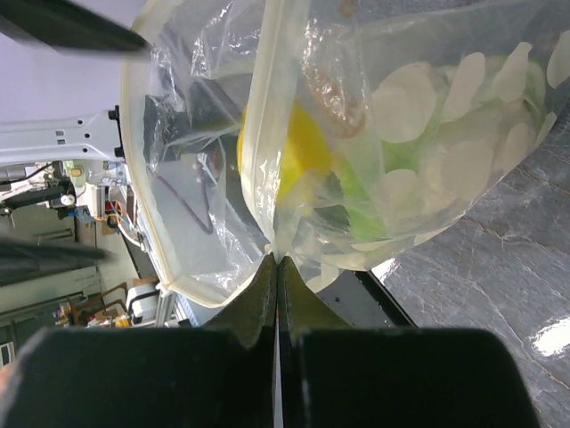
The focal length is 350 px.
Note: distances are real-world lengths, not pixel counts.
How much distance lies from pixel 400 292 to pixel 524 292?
105 millimetres

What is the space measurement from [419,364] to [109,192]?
1.573 m

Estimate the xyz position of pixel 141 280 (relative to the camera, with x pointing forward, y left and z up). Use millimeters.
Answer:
(3470, 1421, -655)

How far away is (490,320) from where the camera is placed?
26.6 cm

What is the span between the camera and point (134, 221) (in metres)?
1.044

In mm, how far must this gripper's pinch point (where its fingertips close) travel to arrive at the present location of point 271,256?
8

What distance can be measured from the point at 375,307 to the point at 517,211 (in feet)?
0.543

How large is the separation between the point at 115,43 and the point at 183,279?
13.2cm

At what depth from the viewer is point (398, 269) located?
326 millimetres

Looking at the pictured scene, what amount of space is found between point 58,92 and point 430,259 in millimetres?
741

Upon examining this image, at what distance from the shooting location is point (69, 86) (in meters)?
0.683

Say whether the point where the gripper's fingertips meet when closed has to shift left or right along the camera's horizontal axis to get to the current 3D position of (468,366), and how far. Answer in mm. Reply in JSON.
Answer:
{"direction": "right", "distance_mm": 19}

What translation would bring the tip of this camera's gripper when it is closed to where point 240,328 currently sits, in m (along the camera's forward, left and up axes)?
(-0.073, 0.007, -0.004)

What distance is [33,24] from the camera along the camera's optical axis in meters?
0.141

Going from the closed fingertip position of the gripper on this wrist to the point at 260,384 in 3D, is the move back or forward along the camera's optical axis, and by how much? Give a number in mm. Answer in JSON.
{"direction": "back", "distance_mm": 98}

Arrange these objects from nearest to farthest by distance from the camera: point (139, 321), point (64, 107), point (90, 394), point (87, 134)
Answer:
point (90, 394) → point (87, 134) → point (64, 107) → point (139, 321)

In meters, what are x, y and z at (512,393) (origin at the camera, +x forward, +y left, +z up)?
(0.030, -0.020, -0.015)

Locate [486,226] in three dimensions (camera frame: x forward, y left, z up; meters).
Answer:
(0.257, -0.151, -0.009)

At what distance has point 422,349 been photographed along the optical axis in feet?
0.106

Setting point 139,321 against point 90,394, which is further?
point 139,321

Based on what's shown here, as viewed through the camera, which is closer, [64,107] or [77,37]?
[77,37]

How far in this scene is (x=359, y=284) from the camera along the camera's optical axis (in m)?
0.368

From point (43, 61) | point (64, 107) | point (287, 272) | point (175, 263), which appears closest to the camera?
point (287, 272)

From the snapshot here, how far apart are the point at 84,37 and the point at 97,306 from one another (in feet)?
17.359

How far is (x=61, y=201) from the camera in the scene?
1311 mm

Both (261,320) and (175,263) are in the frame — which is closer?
(261,320)

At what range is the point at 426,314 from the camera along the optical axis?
31.1cm
